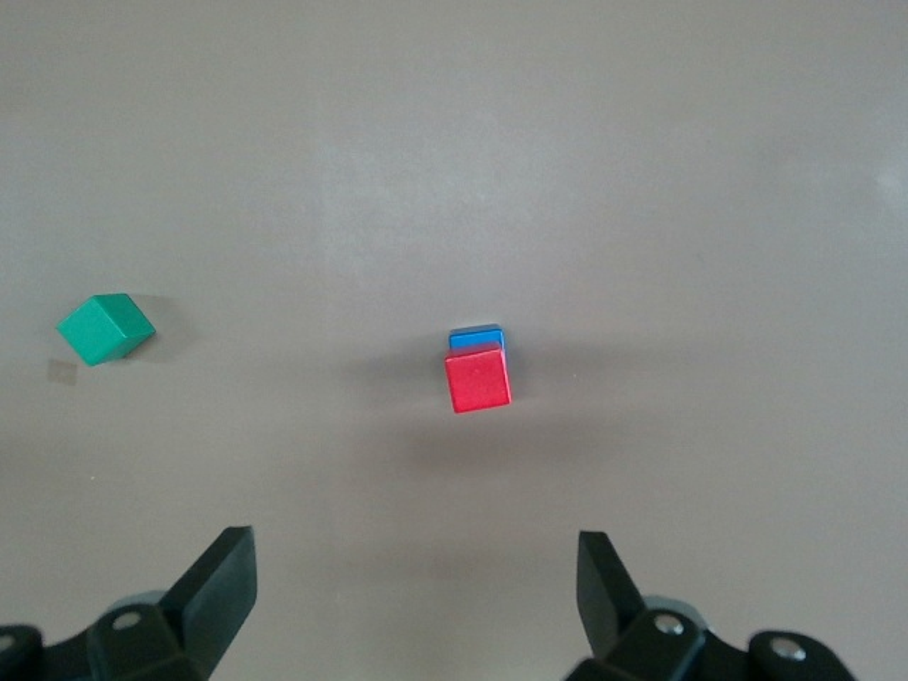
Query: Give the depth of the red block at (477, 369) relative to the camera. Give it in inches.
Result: ~18.1 inches
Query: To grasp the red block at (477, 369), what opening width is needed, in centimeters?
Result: ~4.9 centimeters
